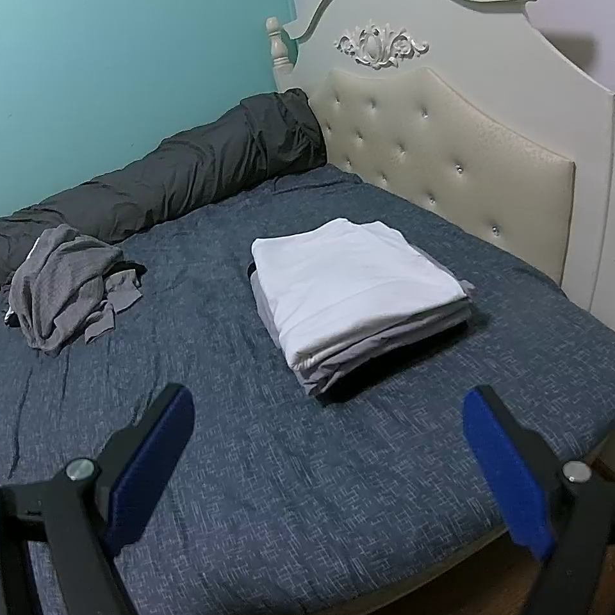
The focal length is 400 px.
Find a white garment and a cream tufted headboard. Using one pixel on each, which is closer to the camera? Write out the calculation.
White garment: pixel (337, 282), depth: about 55.3 cm
Cream tufted headboard: pixel (437, 95), depth: about 69.2 cm
Depths: 55.3 < 69.2
Answer: white garment
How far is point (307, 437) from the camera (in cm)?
46.4
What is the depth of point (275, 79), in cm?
134.4
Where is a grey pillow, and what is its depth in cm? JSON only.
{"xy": [270, 135], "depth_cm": 115.2}
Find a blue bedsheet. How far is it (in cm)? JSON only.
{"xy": [298, 505], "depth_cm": 38.6}
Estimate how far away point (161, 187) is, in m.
1.13
